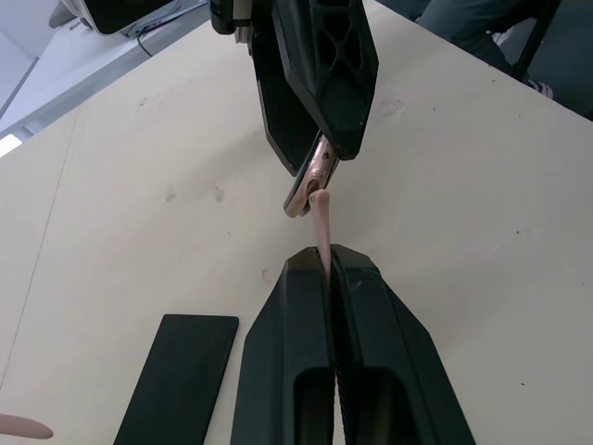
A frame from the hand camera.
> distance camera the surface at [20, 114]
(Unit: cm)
85.5 centimeters
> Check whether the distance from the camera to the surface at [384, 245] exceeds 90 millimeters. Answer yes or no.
yes
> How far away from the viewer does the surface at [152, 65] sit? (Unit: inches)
21.7 inches
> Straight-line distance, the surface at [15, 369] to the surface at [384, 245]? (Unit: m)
0.280 meters
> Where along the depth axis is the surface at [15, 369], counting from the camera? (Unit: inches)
10.5 inches
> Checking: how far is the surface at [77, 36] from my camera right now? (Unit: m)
1.002 meters
